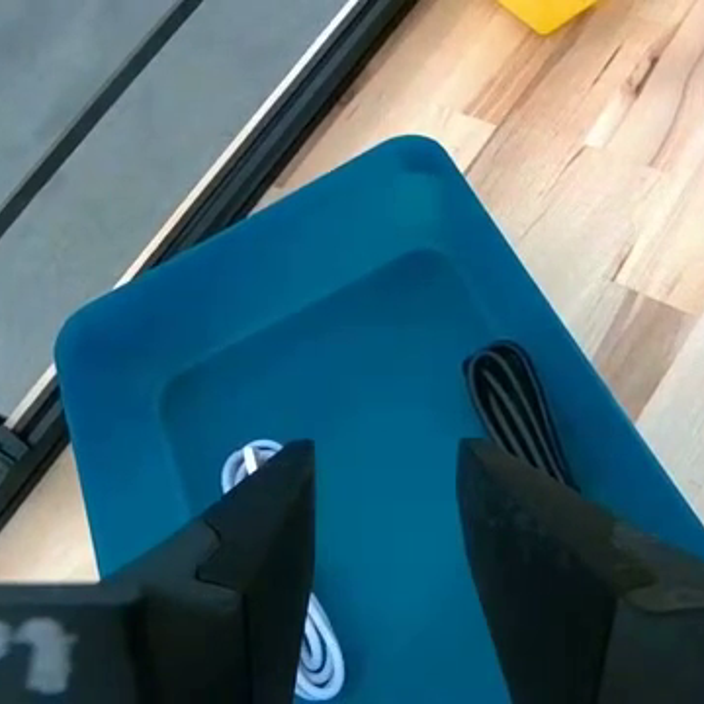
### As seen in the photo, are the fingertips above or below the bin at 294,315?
below

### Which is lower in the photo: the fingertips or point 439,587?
point 439,587

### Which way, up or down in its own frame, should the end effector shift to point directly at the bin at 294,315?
down

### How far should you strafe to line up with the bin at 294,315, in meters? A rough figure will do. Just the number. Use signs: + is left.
+0.03

